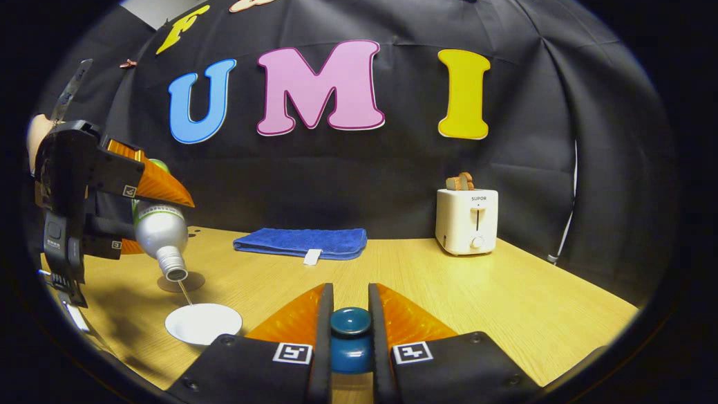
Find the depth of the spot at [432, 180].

About 64 centimetres.

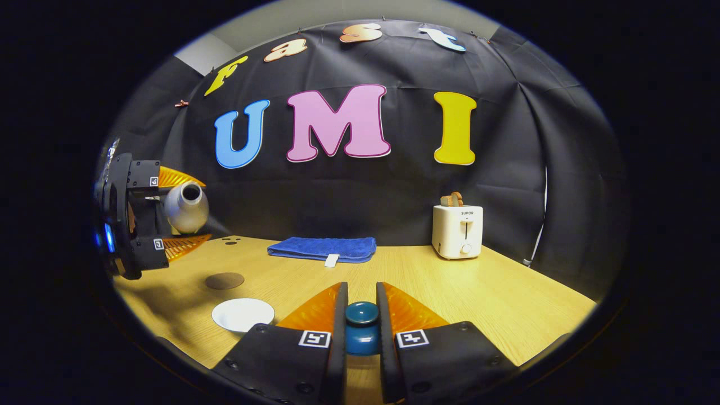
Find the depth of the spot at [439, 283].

About 33 centimetres.

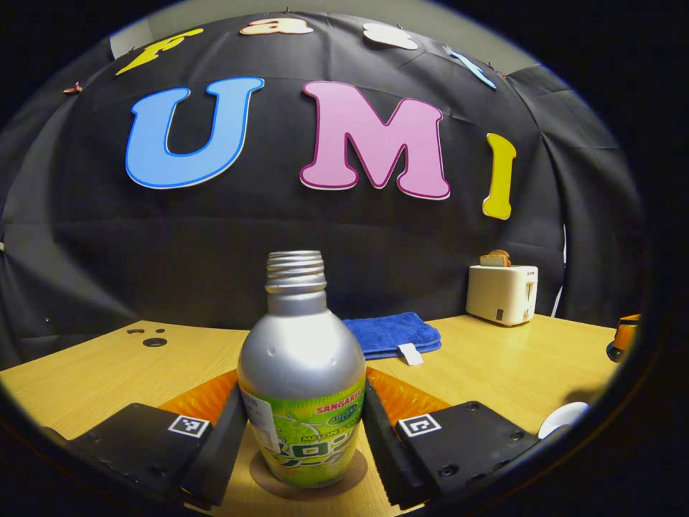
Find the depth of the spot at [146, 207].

About 34 centimetres.

